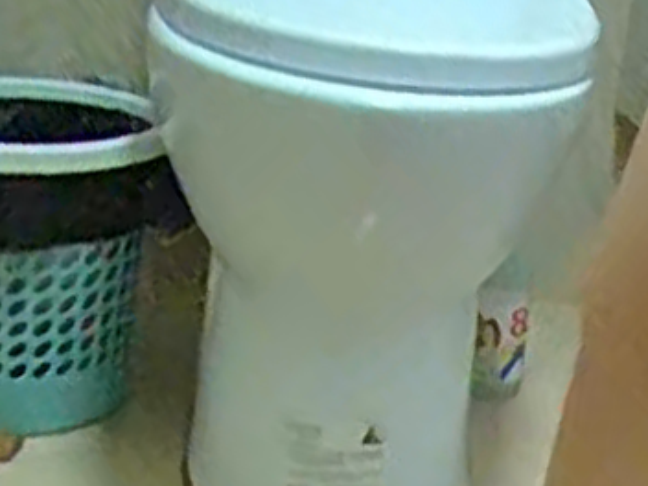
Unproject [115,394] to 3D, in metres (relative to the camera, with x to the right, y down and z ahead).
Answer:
(-0.185, 0.135, 1.175)

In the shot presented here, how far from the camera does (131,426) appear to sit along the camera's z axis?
116.0cm

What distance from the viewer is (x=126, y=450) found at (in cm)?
114.1

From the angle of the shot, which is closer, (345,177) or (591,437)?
(591,437)

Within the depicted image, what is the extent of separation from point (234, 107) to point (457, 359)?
0.296m

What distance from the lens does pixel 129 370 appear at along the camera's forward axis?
1173mm

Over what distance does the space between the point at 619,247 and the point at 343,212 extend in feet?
1.619

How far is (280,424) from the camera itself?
0.956m

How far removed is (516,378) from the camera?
4.201 feet

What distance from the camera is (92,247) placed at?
3.668 ft

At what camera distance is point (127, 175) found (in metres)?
1.120

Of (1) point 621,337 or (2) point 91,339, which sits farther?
(2) point 91,339

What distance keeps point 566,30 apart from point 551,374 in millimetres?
435

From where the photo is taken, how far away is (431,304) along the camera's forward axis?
39.93 inches

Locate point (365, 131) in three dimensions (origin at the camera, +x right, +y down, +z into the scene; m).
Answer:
(0.029, -0.076, 0.901)

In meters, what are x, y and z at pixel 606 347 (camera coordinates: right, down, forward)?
(0.097, 0.036, 0.444)

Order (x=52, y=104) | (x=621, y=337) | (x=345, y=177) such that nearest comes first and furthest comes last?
1. (x=621, y=337)
2. (x=345, y=177)
3. (x=52, y=104)

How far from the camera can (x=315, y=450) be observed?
973mm

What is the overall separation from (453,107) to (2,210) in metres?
0.382

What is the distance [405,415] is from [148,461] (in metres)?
0.251

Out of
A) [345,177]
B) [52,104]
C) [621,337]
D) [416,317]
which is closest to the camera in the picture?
[621,337]

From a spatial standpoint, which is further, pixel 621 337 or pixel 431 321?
pixel 431 321

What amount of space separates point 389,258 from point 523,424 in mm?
400
